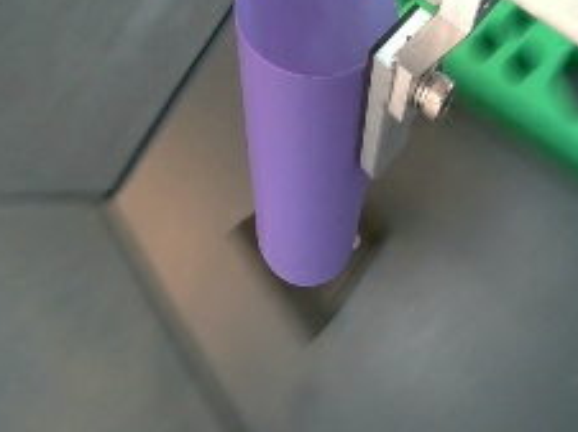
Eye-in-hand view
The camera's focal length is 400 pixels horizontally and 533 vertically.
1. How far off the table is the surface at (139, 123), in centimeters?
1.6
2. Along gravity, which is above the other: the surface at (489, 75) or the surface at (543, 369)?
surface at (489, 75)
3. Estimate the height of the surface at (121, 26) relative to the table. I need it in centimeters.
6.5
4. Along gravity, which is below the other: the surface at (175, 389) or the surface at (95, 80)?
surface at (175, 389)
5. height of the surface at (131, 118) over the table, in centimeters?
2.3
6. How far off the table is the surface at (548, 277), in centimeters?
0.0
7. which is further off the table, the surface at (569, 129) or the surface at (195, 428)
surface at (569, 129)
